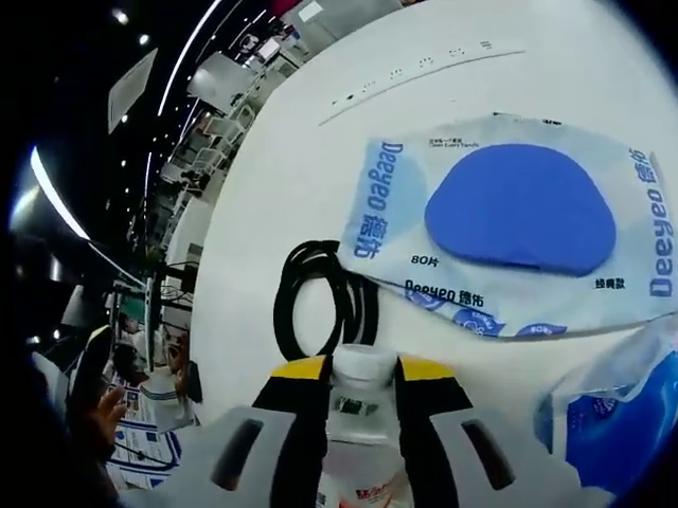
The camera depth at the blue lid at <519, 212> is 9.6cm.
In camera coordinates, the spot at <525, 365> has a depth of 8.3cm.
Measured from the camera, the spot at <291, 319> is 19.7cm away.
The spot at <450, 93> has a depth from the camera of 16.3cm.
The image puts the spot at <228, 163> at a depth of 330.1cm.
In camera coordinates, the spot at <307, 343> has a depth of 18.3cm.
